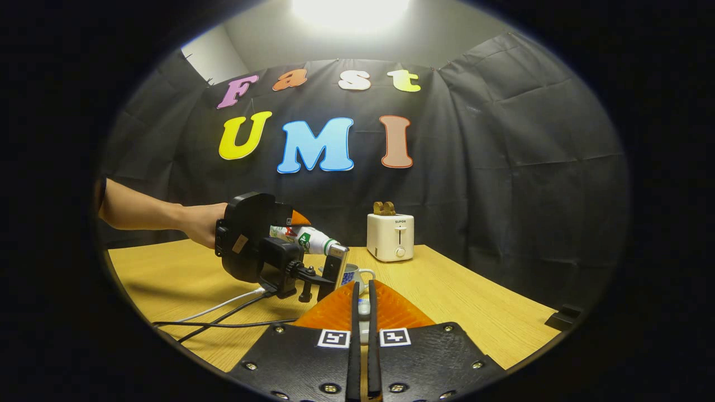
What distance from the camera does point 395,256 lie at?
1.648 ft

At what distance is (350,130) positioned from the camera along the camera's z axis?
0.750 m

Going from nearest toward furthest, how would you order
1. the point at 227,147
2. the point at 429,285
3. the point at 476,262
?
the point at 429,285 < the point at 476,262 < the point at 227,147

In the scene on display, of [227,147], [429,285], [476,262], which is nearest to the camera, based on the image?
[429,285]

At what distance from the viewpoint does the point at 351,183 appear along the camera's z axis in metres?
0.736

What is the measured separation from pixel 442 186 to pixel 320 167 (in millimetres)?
529

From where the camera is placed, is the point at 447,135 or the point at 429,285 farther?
the point at 447,135

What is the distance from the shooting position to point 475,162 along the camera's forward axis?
0.594 m

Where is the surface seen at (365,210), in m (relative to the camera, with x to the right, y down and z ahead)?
(0.028, 0.022, 0.741)

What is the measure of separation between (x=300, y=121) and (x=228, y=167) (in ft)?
1.452

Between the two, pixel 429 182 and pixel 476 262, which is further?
pixel 429 182

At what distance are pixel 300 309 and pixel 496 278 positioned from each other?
2.031ft

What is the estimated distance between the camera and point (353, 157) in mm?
741

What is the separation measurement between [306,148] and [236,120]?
1.696 ft

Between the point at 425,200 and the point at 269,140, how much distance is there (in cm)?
79.0

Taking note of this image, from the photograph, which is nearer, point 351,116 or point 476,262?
point 476,262

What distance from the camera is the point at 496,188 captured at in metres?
0.506

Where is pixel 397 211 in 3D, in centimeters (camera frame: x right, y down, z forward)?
(16.7, 2.8, 74.6)

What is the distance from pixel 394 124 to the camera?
0.761 meters

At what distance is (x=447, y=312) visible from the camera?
0.207 m

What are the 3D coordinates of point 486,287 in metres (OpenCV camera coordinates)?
(0.261, 0.190, 0.260)

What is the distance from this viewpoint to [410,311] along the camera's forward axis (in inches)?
3.40

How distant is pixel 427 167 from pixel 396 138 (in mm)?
207
